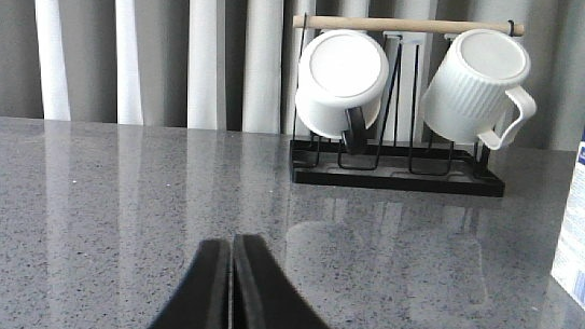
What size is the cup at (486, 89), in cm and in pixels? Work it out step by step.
Real size ≈ 11.6 cm
Opposite edges: (458, 142), (514, 40)
Size in the image = √((514 - 458)² + (142 - 40)²) = 116 px
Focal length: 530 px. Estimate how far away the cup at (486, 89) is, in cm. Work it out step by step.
Distance = focal length × real size / size in the image = 530 × 11.6 / 116 = 53.0 cm
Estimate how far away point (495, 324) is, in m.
0.347
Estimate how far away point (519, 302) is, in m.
0.373
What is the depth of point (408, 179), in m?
0.571
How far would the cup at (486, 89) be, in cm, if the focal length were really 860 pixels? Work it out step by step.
Distance = focal length × real size / size in the image = 860 × 11.6 / 116 = 86.0 cm
